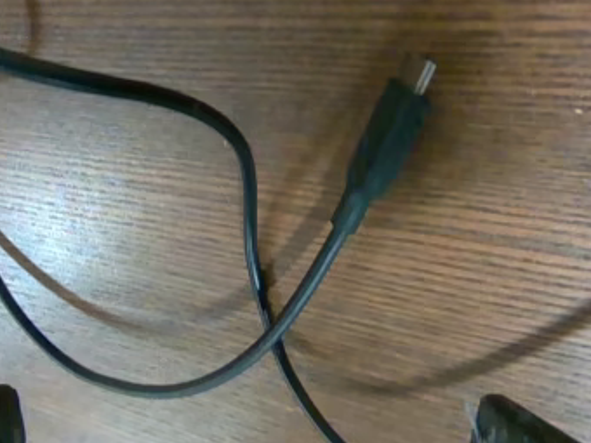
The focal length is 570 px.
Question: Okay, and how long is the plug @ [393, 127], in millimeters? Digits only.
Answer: 42

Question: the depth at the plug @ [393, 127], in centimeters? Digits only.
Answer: 11.9

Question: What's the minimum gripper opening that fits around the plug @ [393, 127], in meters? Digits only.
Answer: 0.010

